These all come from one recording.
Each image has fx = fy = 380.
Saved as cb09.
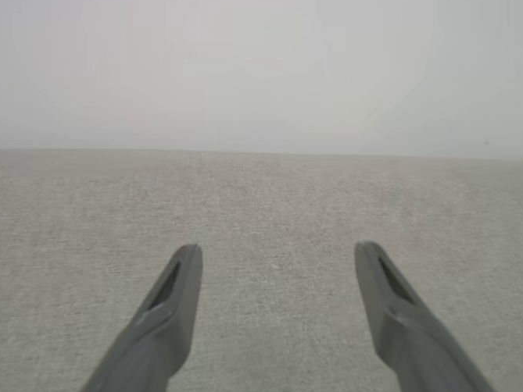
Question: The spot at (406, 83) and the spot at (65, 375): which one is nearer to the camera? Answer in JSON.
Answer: {"result": "spot at (65, 375)"}

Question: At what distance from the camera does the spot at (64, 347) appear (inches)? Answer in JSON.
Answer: {"result_in": 7.0}

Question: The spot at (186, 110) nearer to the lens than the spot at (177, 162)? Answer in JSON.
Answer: {"result": false}

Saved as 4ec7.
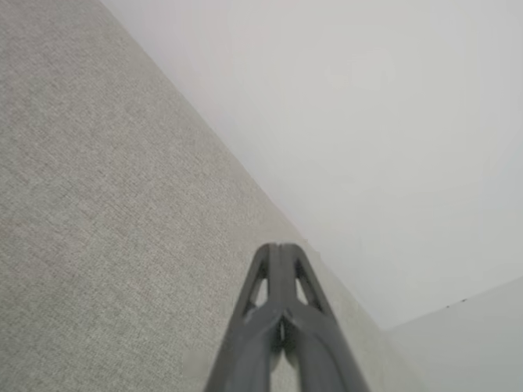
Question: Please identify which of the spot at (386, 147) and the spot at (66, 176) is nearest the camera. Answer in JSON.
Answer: {"result": "spot at (66, 176)"}

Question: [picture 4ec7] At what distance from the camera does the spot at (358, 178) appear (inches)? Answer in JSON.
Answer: {"result_in": 25.0}

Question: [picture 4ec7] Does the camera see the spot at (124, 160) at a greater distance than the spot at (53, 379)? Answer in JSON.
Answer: {"result": true}

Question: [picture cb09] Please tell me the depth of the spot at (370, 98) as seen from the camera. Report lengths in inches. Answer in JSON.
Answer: {"result_in": 21.3}

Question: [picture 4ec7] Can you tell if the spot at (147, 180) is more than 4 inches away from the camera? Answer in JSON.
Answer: {"result": true}

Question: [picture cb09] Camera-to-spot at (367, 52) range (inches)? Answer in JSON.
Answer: {"result_in": 19.8}

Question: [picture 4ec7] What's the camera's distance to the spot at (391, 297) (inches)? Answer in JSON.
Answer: {"result_in": 30.8}

